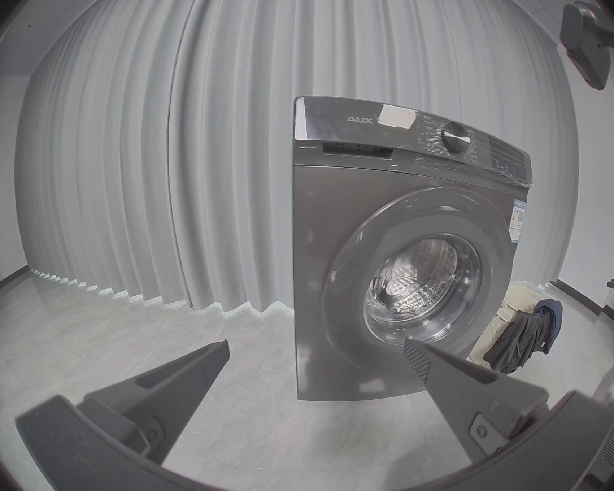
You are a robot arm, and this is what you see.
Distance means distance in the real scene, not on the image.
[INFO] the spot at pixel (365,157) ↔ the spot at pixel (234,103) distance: 77.5 cm
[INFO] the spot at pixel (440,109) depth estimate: 70.5 cm
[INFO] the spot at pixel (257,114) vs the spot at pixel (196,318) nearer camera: the spot at pixel (257,114)
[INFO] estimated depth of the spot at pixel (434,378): 6.4 cm
